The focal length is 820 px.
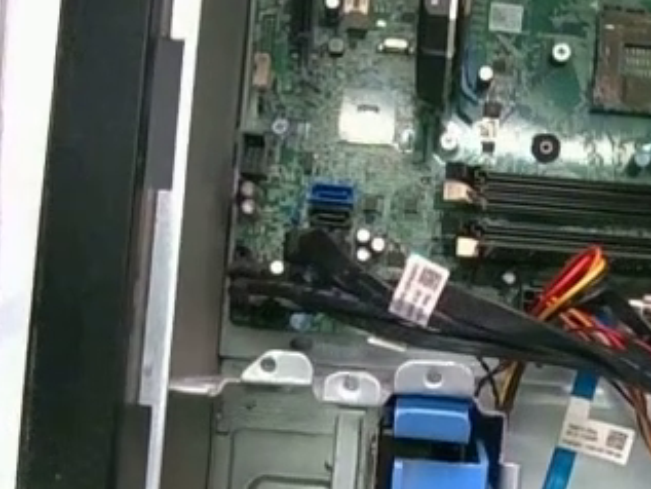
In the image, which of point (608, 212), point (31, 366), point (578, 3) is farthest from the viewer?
point (578, 3)

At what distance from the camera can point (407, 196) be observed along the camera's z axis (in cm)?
32.6

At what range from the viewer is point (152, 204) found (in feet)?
0.57

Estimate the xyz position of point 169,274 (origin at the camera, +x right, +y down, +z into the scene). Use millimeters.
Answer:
(-32, 7, 174)

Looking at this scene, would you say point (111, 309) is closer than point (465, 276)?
Yes

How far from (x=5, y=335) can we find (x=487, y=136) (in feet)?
0.71

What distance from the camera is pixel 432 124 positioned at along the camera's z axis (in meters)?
0.33

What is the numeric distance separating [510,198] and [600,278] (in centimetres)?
6.8

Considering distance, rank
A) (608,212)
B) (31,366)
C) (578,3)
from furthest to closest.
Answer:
1. (578,3)
2. (608,212)
3. (31,366)

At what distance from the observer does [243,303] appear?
0.32 m

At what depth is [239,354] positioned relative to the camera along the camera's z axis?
1.085 ft

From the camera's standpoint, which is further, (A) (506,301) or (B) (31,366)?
(A) (506,301)

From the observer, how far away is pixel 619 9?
32.9cm

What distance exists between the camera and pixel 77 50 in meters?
0.17

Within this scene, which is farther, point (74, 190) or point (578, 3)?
point (578, 3)

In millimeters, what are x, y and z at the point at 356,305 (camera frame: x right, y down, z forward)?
(10, 20, 262)

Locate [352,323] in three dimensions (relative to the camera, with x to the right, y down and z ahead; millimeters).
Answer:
(9, 26, 266)

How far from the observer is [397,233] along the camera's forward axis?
0.32 meters

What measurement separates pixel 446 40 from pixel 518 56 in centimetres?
8.0

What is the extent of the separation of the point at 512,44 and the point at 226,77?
0.11m

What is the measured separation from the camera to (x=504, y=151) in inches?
12.84

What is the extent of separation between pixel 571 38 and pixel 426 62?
0.09 m

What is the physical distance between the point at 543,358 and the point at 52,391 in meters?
0.15
